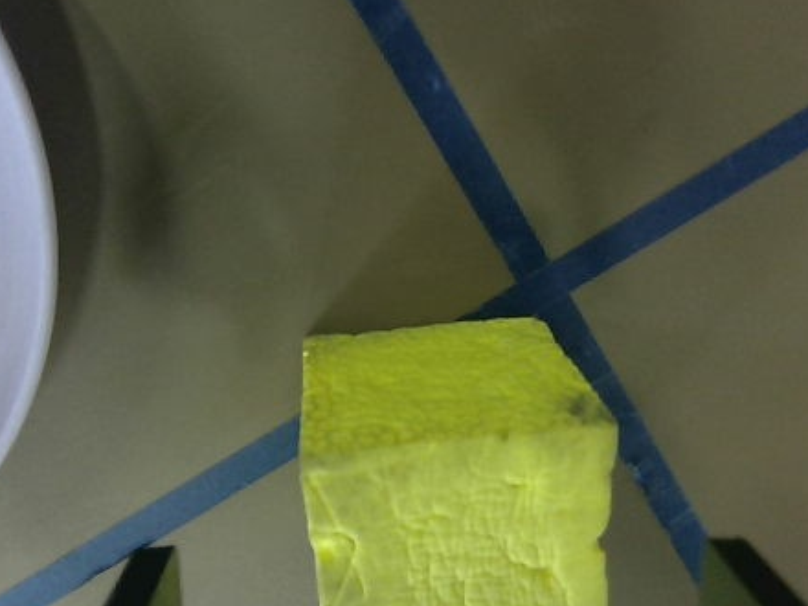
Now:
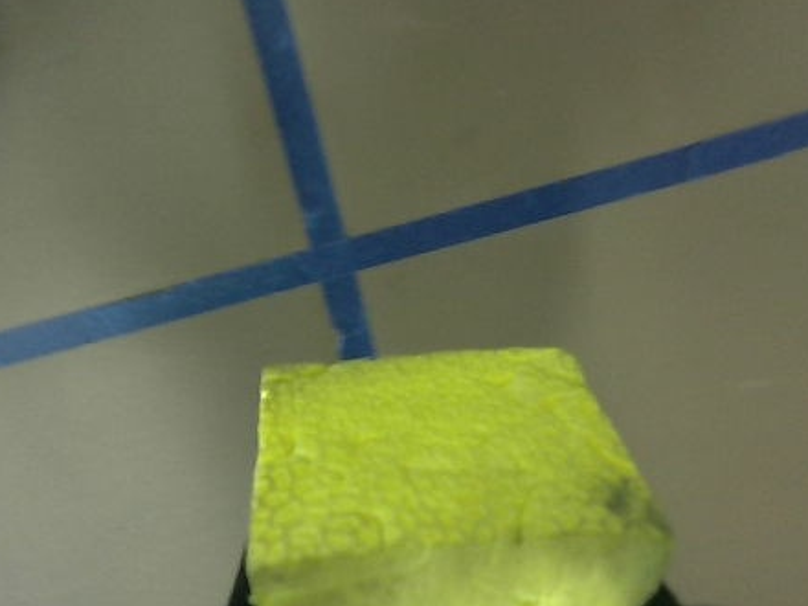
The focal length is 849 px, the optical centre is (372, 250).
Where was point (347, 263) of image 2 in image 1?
[558, 286]
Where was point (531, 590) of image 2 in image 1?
moved
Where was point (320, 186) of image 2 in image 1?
[510, 217]
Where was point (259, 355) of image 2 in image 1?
hidden
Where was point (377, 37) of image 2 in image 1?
[529, 49]
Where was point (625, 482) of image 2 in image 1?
moved
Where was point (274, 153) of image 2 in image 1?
[455, 198]
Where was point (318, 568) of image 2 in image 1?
moved
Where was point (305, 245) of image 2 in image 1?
[511, 280]
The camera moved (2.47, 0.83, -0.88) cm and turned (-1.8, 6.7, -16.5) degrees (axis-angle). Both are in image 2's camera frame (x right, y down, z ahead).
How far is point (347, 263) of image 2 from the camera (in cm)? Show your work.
Same point in image 1: (558, 286)
Lens distortion: small
With the camera's turn undone = (558, 286) rotated by (1.8, -6.7, 16.5) degrees = (444, 296)
Parallax in x = 444 - 347 = 97 px
Pixels from centre = 444 - 372 = 72 px
Depth = (focal length × move right - pixels from centre × move ahead) / parallax = (849 × 2.47 - 72 × (-0.88)) / 97 = (2097.03 - (-63.36)) / 97 = 2160.39 / 97 = 22.3 cm
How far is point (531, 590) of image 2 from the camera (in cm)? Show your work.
Same point in image 1: it moved, so can't triangulate
Depth by eye ≈ 11.9 cm
